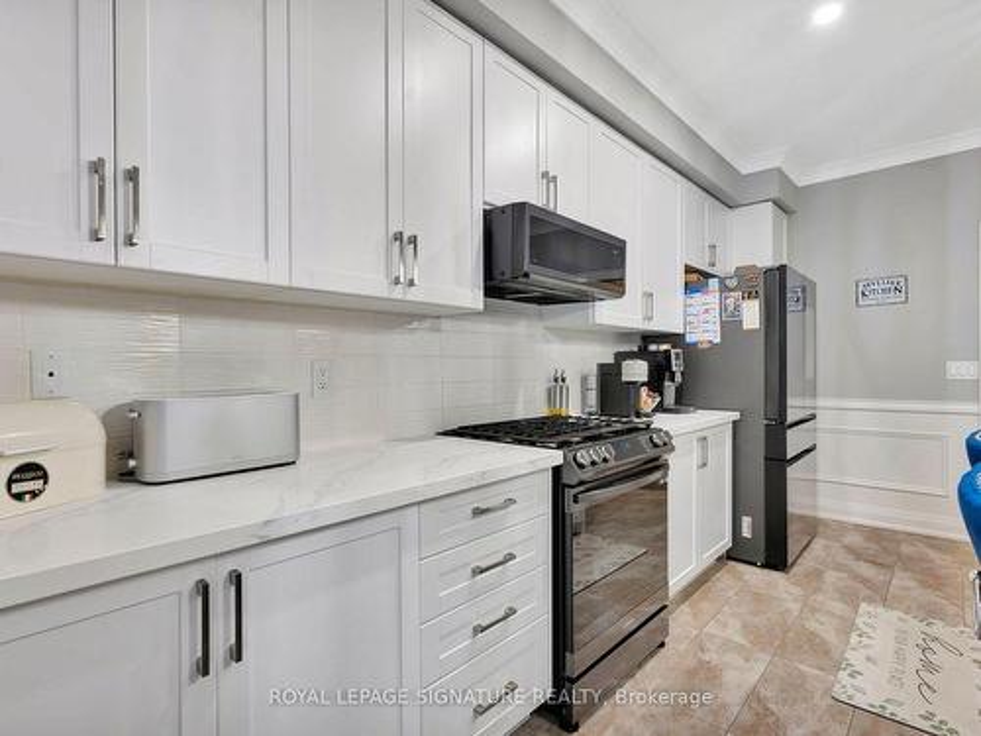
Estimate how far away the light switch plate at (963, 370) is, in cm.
345.3
